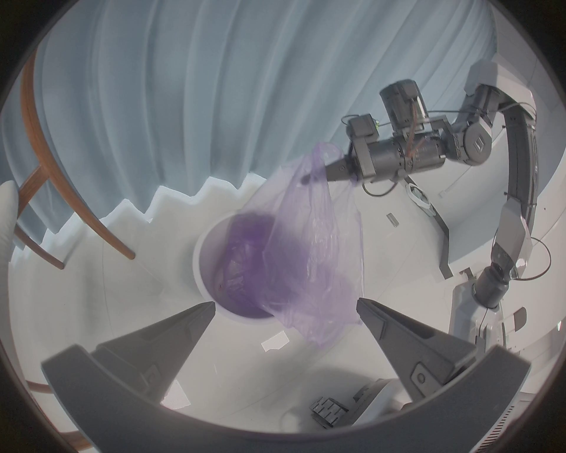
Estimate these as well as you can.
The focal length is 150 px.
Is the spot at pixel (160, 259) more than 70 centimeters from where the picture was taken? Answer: No.
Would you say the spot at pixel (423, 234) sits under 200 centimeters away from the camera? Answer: Yes.
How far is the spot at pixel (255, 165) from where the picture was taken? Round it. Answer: Approx. 62 centimeters.
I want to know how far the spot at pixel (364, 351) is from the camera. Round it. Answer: Approx. 43 centimeters.
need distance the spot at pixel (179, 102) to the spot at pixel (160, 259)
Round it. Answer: Approx. 45 centimeters.
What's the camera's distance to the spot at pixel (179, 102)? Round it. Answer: Approx. 27 centimeters.
